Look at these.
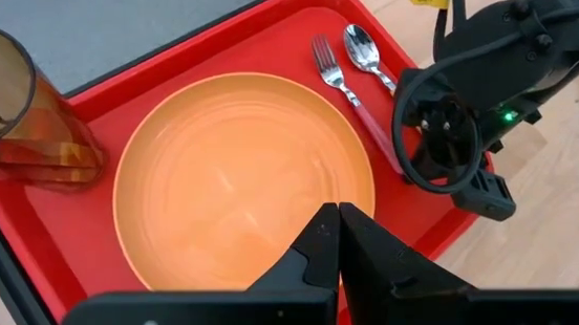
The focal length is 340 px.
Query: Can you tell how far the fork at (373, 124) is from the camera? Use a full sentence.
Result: The camera is separated from the fork at (373, 124) by 39.7 cm.
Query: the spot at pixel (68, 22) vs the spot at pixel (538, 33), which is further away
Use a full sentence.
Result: Of the pair the spot at pixel (68, 22) and the spot at pixel (538, 33), the one farther out is the spot at pixel (68, 22).
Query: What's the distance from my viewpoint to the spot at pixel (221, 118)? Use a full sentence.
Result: The picture puts the spot at pixel (221, 118) at a depth of 36.5 cm.
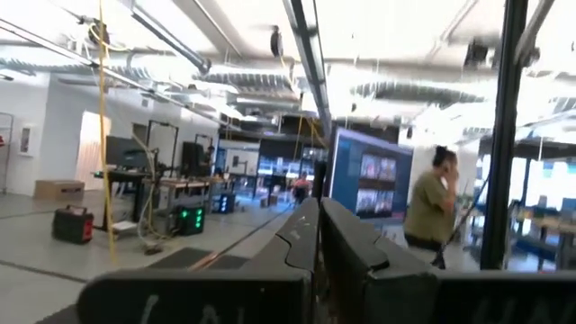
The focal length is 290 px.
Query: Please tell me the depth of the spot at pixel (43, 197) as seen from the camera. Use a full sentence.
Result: Seen from the camera, the spot at pixel (43, 197) lies at a depth of 550.6 cm.
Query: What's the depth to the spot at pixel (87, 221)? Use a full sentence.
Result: From the viewpoint of this photo, the spot at pixel (87, 221) is 377.3 cm away.
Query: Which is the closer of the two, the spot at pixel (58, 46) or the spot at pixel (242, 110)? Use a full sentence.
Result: Comparing the spot at pixel (58, 46) and the spot at pixel (242, 110), the smaller distance from the camera belongs to the spot at pixel (58, 46).
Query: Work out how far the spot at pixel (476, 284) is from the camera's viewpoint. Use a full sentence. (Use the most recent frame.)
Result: The estimated depth of the spot at pixel (476, 284) from the camera is 3.4 cm.
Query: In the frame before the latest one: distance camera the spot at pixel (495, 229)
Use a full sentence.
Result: The distance between the lens and the spot at pixel (495, 229) is 39.1 cm.
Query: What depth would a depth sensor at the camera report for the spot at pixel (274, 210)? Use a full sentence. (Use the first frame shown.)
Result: The spot at pixel (274, 210) is at a depth of 35.4 cm.
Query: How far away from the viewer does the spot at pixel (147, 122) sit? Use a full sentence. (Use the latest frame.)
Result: The picture puts the spot at pixel (147, 122) at a depth of 590.3 cm.
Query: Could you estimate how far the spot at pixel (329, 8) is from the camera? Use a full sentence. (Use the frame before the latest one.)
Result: From the lens, the spot at pixel (329, 8) is about 44.4 cm away.
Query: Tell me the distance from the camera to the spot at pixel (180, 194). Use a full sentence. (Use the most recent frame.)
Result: The spot at pixel (180, 194) is at a depth of 517.3 cm.
